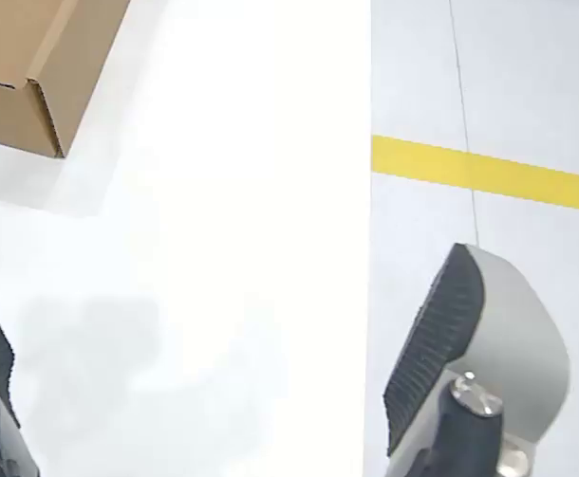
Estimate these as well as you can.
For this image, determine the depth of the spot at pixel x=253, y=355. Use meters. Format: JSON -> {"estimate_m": 0.246}
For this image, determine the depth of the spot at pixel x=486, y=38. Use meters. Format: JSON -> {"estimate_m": 1.202}
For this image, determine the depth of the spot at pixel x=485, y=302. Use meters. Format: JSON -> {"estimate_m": 0.087}
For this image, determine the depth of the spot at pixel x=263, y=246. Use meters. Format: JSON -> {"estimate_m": 0.266}
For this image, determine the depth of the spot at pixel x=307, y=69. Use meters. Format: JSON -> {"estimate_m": 0.319}
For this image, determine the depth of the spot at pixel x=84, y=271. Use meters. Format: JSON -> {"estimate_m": 0.235}
